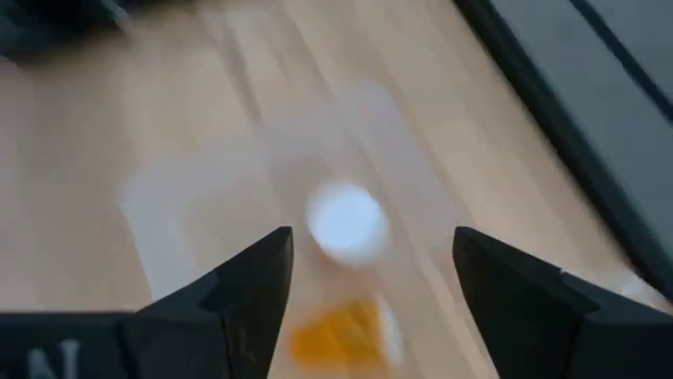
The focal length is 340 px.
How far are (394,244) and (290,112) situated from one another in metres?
0.142

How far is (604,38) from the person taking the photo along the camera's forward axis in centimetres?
34.6

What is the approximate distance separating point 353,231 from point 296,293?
8.4 cm

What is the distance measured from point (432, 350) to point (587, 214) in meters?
0.177

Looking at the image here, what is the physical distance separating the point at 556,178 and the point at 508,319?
0.885 feet

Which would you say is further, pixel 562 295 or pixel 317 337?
pixel 317 337

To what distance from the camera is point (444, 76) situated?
0.317 m

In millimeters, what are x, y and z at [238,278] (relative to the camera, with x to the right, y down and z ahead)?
(-21, 19, 73)

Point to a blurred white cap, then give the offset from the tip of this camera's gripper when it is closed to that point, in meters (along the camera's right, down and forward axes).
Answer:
(346,222), offset (-0.004, 0.002, 0.095)

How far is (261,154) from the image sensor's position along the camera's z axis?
0.281m

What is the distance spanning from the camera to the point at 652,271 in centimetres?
26.7

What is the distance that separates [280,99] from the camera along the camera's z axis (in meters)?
0.296

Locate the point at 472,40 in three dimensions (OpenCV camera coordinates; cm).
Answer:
(13.5, -14.6, 33.1)

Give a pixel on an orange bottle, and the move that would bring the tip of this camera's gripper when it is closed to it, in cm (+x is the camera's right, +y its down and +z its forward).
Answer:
(337, 336), offset (-0.9, 8.4, 12.7)

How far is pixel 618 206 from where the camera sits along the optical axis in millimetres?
282

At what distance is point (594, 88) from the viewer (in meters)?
0.323

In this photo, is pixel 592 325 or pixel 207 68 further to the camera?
pixel 207 68

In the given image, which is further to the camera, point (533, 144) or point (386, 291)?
point (533, 144)

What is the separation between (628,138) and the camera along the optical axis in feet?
1.016
